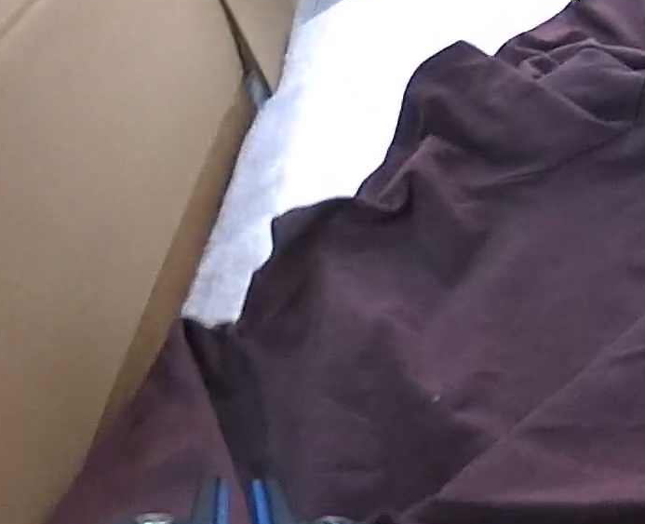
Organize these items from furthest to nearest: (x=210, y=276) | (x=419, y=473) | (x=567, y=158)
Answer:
1. (x=210, y=276)
2. (x=567, y=158)
3. (x=419, y=473)

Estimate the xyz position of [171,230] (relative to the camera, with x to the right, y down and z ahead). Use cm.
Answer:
(-7.0, -1.5, 32.3)

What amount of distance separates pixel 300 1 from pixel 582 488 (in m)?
0.450

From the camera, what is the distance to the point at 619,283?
8.93 inches

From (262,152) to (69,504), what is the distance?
0.224 meters

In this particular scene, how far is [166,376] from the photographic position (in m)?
0.248

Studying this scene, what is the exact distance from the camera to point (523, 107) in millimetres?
279

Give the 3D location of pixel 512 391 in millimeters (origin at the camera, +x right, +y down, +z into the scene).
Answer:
(61, 40, 213)

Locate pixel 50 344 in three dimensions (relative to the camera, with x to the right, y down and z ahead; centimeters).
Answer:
(-9.7, 2.9, 23.5)

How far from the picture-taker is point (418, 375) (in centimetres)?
22.1

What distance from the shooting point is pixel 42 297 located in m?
0.233

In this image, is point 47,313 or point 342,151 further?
point 342,151

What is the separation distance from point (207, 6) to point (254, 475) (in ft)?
0.876

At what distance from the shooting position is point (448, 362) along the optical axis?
22.5cm

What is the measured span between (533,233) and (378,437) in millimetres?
99

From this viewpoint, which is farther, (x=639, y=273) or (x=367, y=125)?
(x=367, y=125)

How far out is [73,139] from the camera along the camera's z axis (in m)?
0.256

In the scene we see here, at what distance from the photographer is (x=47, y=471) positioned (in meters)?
0.226

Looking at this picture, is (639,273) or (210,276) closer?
(639,273)

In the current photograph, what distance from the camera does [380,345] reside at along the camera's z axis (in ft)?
0.755

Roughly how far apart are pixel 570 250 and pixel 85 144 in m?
0.189

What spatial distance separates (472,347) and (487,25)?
0.221 meters

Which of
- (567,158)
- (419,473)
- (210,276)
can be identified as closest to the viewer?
(419,473)
